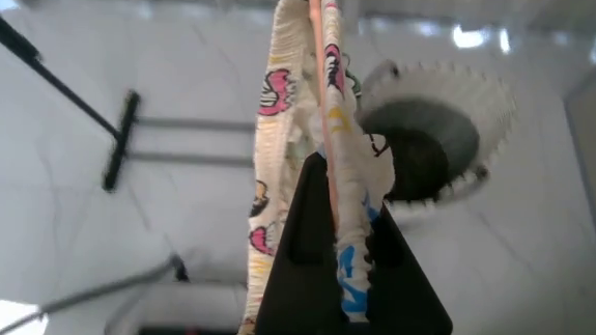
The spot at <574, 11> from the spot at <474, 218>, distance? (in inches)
Straight line: 37.7 in.
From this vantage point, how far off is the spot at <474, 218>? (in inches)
About 44.5 in from the camera.
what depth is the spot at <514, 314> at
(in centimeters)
That's 102.5 cm.
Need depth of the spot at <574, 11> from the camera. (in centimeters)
Roughly 131.1 cm.
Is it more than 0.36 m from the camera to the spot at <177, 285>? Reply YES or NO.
YES.
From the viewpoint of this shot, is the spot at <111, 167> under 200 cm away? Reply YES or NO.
YES.
